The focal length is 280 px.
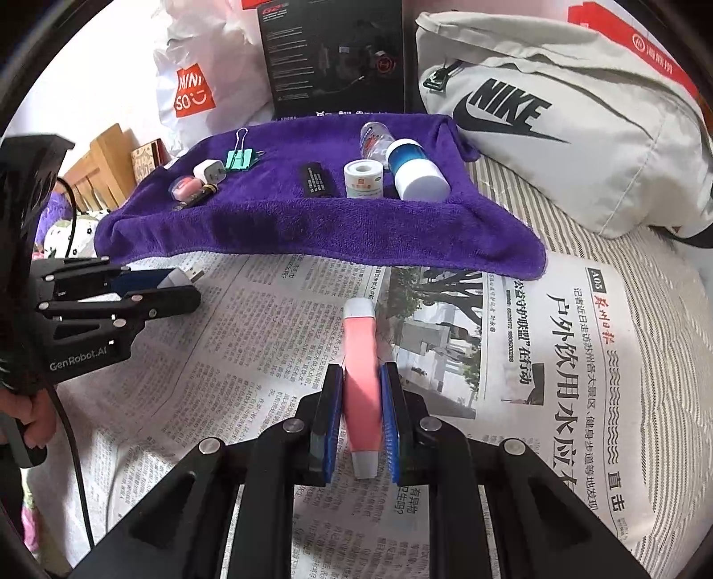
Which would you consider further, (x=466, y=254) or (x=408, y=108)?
(x=408, y=108)

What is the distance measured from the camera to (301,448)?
72 millimetres

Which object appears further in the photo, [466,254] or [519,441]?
[466,254]

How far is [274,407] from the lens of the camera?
120mm

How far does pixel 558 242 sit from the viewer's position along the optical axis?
177mm

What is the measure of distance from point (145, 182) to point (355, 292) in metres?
0.294

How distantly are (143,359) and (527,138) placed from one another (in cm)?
36.1

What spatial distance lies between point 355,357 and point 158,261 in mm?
206

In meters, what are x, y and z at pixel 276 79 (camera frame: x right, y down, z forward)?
(-0.133, -0.343, 0.299)

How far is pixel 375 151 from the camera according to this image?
215mm

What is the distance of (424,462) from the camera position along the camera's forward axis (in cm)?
6.6

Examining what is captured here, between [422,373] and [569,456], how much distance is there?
9.0 centimetres

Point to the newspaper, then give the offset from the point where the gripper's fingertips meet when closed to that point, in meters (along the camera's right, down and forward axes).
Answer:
(526,356), offset (0.084, -0.008, -0.006)

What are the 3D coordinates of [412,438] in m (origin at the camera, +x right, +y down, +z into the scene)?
(0.015, 0.040, 0.073)

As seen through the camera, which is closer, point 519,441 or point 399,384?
point 519,441

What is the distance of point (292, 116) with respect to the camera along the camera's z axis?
13.94 inches

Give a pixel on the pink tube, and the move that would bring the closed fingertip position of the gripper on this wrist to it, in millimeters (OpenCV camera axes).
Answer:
(361,361), offset (-2, -11, -10)

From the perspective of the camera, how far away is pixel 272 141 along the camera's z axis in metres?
0.296

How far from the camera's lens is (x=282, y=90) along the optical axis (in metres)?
0.316
